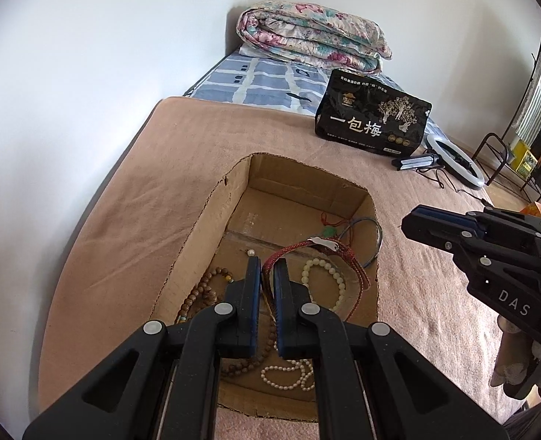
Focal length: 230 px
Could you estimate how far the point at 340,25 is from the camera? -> Approx. 686mm
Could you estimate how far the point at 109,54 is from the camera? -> Approx. 209mm
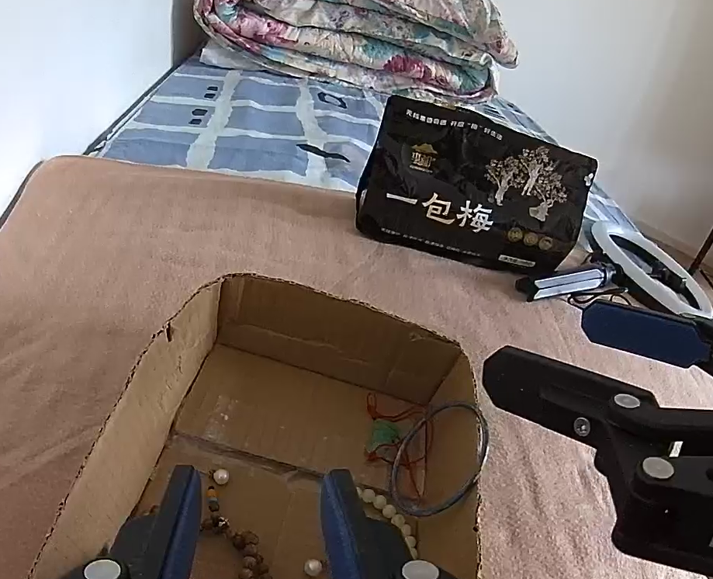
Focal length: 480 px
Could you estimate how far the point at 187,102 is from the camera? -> Approx. 770mm
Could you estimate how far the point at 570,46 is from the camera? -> Approx. 1462mm
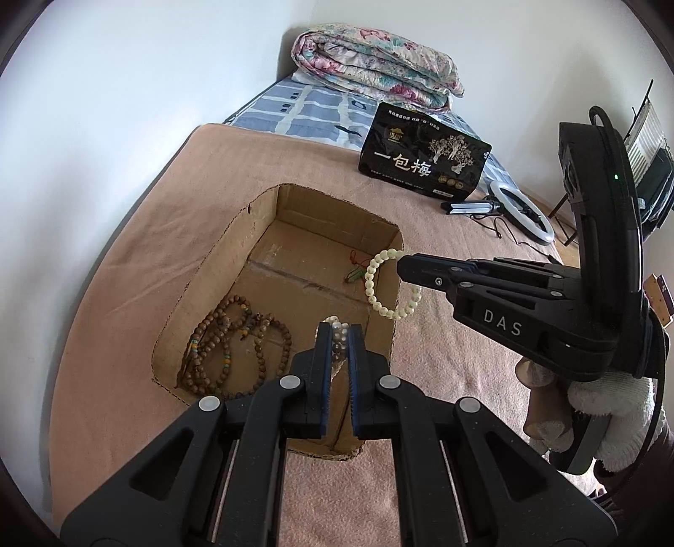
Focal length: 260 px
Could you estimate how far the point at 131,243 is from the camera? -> Approx. 262mm
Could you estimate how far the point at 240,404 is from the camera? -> Approx. 72mm
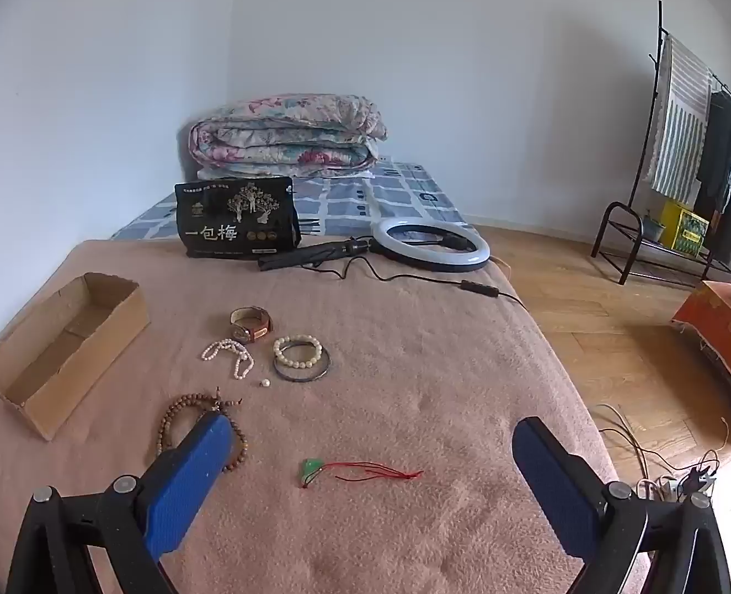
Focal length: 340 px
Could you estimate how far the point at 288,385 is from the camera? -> Approx. 371mm
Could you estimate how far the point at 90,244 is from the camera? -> Approx. 627mm
